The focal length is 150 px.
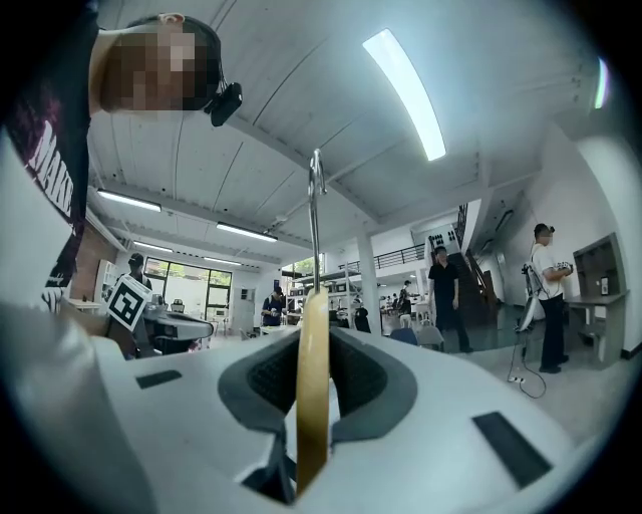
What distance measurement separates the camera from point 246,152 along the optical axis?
144.9 centimetres

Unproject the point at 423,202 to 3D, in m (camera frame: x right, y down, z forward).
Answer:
(1.834, -0.938, 2.313)

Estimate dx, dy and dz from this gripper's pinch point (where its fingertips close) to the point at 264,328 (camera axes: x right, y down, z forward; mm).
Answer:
(-1124, 1431, 2665)

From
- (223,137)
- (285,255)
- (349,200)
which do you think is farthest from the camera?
(285,255)

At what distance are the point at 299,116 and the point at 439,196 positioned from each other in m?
2.471

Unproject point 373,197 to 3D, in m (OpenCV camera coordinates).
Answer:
(0.874, -0.952, 2.334)

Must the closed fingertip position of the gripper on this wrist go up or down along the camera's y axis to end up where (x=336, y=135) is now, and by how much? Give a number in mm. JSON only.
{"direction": "up", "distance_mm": 1305}

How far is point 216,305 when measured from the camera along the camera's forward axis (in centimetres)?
511.0

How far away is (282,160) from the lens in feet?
4.735

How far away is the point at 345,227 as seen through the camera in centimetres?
332.6

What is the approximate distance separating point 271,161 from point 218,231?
97.89 inches

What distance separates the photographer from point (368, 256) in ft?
9.679

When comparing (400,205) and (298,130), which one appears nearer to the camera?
(298,130)

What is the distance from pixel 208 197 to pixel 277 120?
1.759 m

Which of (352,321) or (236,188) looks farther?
(352,321)

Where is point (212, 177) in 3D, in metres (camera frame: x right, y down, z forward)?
(-1.518, -1.091, 1.721)

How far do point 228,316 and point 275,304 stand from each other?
9.525 feet

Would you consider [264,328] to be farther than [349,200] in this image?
Yes

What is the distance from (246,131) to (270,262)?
434.1 cm

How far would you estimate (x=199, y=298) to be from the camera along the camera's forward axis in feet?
15.467

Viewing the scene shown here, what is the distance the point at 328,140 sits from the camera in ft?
4.577

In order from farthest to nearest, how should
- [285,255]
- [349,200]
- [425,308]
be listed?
[285,255], [425,308], [349,200]

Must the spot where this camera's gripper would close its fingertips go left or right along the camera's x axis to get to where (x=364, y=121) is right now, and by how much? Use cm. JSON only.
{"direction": "right", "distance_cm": 44.0}

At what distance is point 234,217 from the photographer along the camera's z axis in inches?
107.19

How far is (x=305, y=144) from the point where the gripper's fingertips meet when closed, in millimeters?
1841

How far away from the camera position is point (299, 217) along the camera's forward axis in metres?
2.889

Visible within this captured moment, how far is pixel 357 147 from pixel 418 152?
0.777 metres
